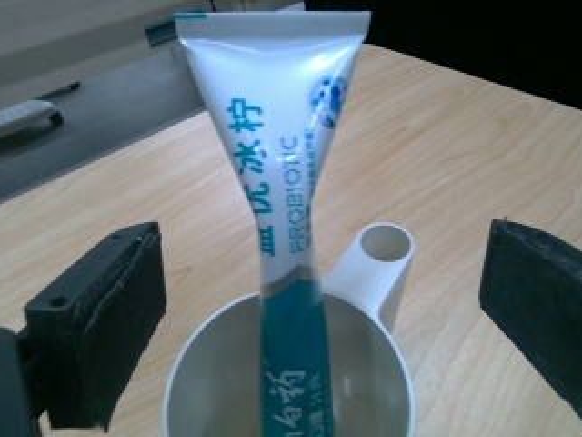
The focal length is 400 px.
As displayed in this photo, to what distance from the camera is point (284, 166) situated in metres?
0.097

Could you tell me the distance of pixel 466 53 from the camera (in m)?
0.831

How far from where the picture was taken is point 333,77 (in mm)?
99

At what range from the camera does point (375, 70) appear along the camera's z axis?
479mm

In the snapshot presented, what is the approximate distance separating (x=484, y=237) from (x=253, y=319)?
8.00 inches

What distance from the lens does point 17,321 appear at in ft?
0.853

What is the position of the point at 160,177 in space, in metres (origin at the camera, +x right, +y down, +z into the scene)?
(-0.120, -0.038, 0.360)

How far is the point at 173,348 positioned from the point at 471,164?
0.277 m

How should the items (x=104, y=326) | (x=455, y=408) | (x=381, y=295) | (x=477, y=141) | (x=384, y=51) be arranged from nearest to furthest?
(x=104, y=326) → (x=381, y=295) → (x=455, y=408) → (x=477, y=141) → (x=384, y=51)

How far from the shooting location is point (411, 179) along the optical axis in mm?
332

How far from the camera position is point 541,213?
29.3 centimetres

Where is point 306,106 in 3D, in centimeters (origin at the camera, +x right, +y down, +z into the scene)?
(0.4, -2.8, 9.8)

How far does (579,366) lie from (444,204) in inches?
9.85

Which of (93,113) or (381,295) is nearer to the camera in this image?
(381,295)

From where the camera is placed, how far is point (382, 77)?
46.5cm

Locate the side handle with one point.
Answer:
(382, 261)

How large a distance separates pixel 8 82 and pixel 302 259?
1351 mm

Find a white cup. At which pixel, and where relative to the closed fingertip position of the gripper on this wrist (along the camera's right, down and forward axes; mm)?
(211, 385), offset (-36, 53, 29)

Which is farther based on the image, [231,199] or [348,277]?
[231,199]
